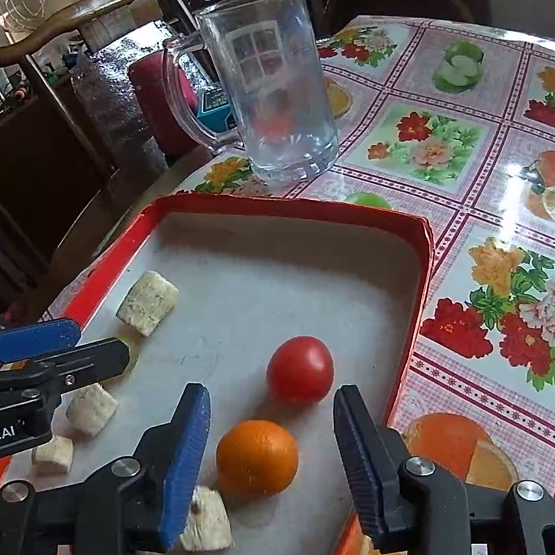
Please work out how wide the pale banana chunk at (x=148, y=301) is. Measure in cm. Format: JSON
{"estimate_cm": 2.9}

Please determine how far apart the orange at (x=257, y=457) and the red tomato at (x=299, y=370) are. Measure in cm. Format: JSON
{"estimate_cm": 4.4}

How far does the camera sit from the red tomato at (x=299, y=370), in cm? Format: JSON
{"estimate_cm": 16.8}

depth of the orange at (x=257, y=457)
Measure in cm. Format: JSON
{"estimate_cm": 14.5}

